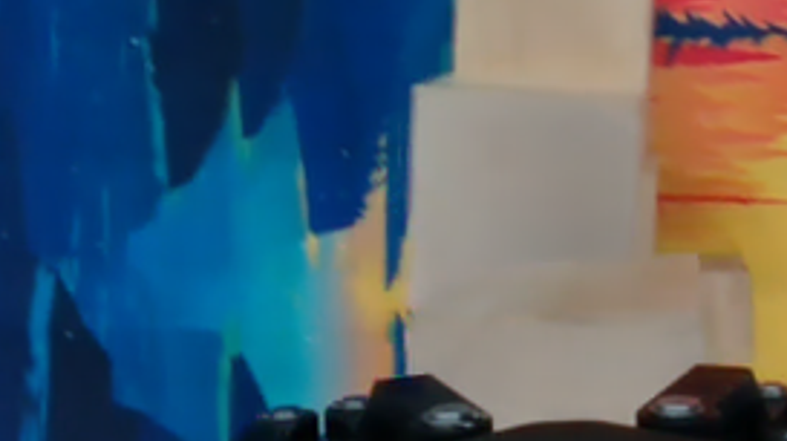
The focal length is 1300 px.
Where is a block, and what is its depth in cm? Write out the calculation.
Location: (552, 24)
Edge pixels: (457, 24), (653, 34)
Span in pixels = sqrt((653 - 457)^2 + (34 - 24)^2) = 196 px
Actual span: about 6.0 cm
Distance = focal length * actual span / span in pixels = 1300 * 6.0 / 196 = 39.8 cm
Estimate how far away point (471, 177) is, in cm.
33.7
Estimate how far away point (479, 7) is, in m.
0.40
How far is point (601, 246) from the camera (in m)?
0.34
